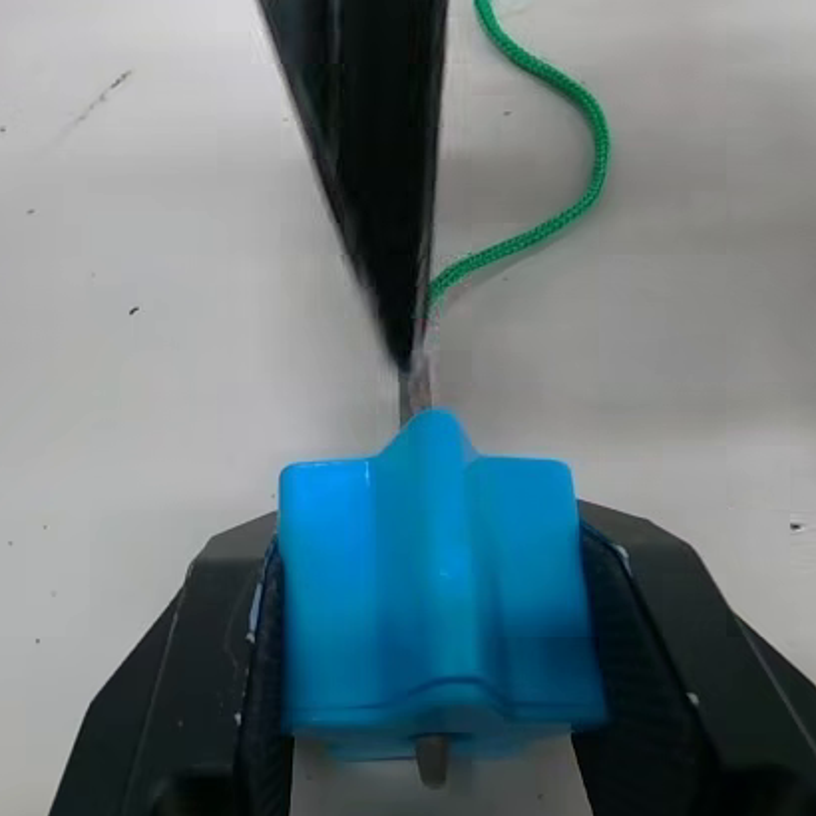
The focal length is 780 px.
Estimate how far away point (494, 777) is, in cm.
8.8
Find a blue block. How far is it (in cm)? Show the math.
Pixel: (434, 608)
Edge pixels: (434, 410), (446, 733)
Apparent size = √((446 - 434)² + (733 - 410)²) = 323 px
Physical size ≈ 3.1 cm
Depth = focal length · physical size / apparent size = 780 · 3.1 / 323 = 7.5 cm
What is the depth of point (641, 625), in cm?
6.7
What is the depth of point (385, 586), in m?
0.077
